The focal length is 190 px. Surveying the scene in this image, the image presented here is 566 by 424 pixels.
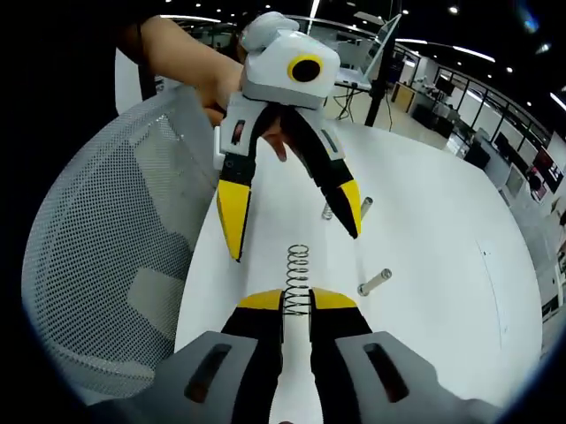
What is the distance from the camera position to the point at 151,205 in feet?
0.622

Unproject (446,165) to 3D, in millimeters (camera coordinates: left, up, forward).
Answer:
(-567, 158, 495)

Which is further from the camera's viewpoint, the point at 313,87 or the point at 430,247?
the point at 430,247

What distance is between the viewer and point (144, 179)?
18.1 cm

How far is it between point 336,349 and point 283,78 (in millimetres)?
165

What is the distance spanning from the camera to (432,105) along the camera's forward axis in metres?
3.007

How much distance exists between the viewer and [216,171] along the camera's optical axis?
0.317m

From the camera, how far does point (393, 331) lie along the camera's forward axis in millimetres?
166

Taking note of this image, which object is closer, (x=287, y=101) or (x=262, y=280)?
(x=287, y=101)

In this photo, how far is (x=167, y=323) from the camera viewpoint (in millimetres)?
170

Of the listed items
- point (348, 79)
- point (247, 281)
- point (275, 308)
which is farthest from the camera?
point (348, 79)

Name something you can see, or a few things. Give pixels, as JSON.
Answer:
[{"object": "spring", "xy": [297, 276]}, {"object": "mesh office chair", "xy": [97, 265]}]

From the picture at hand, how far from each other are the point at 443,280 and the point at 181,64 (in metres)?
0.479

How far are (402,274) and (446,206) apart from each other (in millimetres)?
265

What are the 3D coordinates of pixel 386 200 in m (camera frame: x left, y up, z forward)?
(-0.181, 0.017, 0.320)

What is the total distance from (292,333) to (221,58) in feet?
1.022

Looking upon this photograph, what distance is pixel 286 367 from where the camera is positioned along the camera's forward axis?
139 mm

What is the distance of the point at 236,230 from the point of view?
11.1 centimetres
